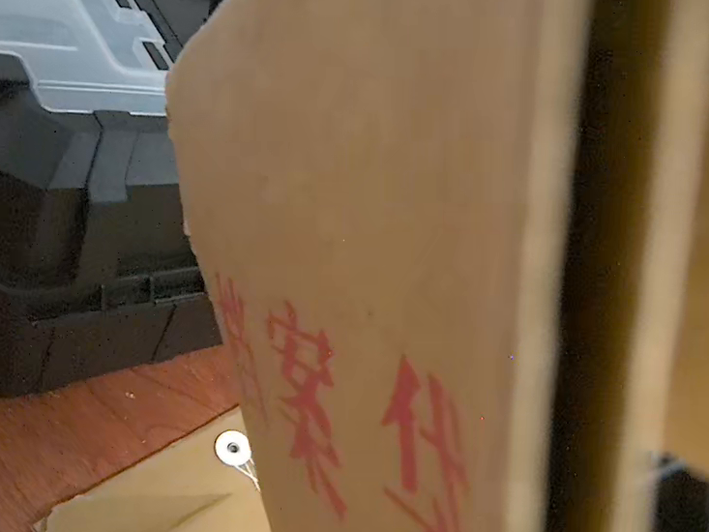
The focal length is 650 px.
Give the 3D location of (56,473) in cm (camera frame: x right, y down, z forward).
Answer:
(-16.6, 11.4, 39.7)

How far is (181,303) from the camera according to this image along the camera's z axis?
16.03 inches

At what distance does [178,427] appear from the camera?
444 mm

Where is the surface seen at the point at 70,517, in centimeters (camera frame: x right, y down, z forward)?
(-15.3, 13.2, 37.8)

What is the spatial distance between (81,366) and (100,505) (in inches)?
3.10

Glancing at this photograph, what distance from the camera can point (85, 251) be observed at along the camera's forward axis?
33.5 centimetres

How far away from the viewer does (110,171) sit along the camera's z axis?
32.3cm

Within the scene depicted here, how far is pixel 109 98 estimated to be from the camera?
1.114ft

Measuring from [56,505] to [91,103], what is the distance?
204 millimetres

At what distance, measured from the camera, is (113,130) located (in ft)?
1.073

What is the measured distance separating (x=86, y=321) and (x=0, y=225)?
0.066m

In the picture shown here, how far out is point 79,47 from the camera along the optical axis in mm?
352

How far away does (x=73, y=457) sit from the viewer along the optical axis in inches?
15.97

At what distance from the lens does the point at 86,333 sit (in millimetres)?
386

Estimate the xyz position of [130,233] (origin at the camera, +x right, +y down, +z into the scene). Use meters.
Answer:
(-0.106, -0.012, 0.345)
